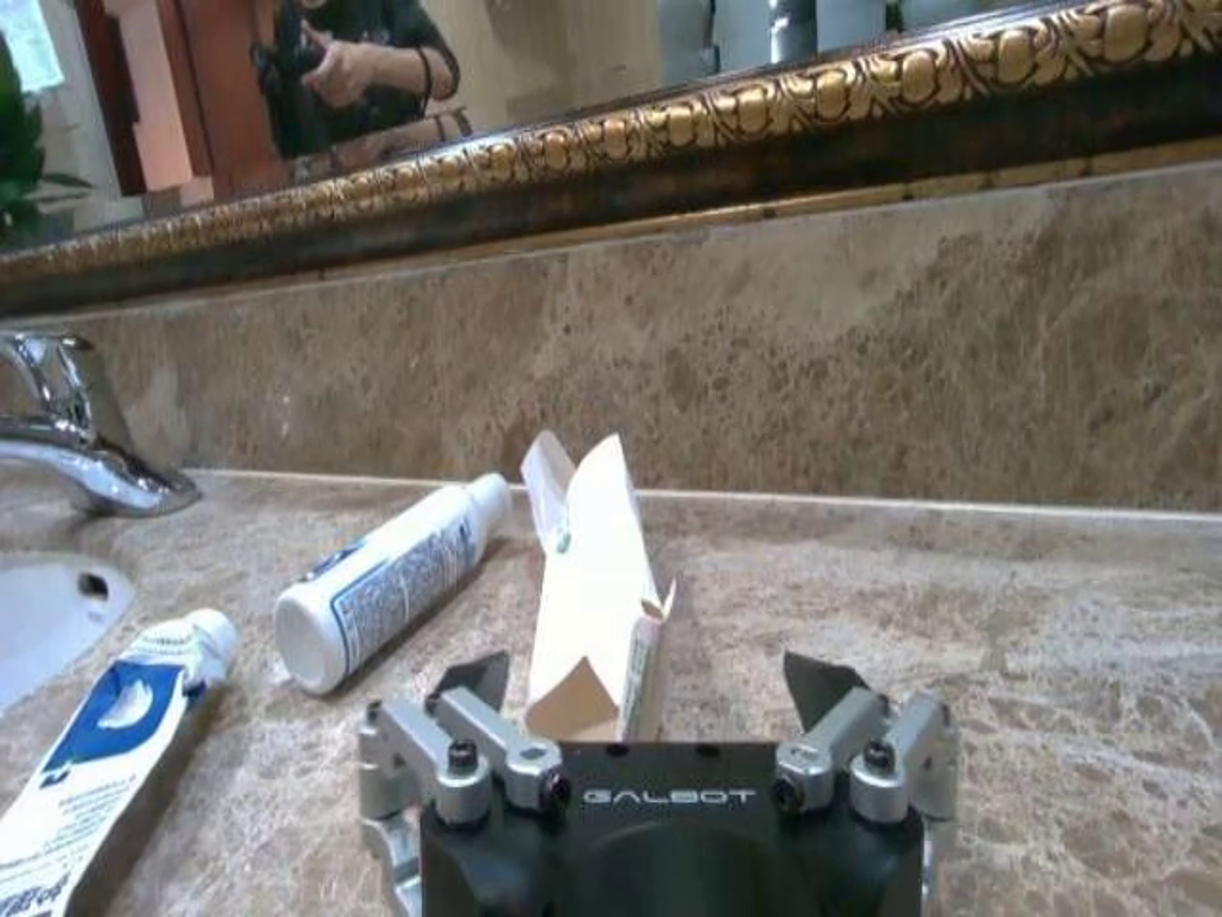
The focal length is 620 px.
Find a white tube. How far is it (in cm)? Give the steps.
Position in the image: (392, 574)
Edge pixels: (285, 659), (505, 479)
Span in the image = sqrt((505 - 285)^2 + (659 - 479)^2) = 284 px
Physical span: about 13.8 cm
Depth = focal length * physical span / span in the image = 620 * 13.8 / 284 = 30.1 cm
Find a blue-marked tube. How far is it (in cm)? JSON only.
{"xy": [105, 746], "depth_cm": 22.3}
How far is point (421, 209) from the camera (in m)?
0.426
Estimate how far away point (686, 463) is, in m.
0.396
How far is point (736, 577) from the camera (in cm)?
30.8
